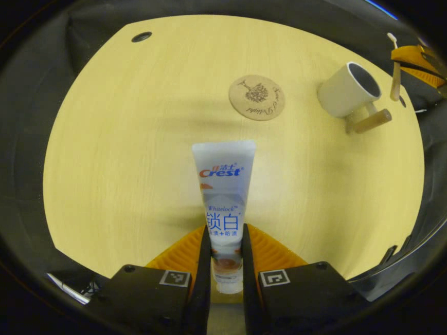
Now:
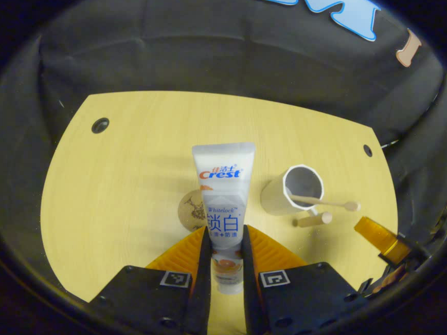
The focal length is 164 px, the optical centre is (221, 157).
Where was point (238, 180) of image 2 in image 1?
moved
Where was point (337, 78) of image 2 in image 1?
[369, 29]
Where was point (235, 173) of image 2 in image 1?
moved
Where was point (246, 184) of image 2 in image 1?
moved
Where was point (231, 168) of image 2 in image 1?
moved
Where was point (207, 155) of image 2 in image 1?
moved
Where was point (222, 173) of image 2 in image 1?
moved
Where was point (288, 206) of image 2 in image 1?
[358, 87]
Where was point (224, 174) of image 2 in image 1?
moved
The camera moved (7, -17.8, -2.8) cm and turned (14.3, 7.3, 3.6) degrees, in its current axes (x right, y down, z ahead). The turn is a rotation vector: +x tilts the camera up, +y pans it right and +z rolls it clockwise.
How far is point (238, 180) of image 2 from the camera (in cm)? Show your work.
In image 1: it moved, so can't triangulate
Depth ≈ 9.6 cm
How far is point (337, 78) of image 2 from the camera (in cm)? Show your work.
In image 1: (369, 29)
Lens distortion: too large to triangulate
Depth ≈ 40.4 cm
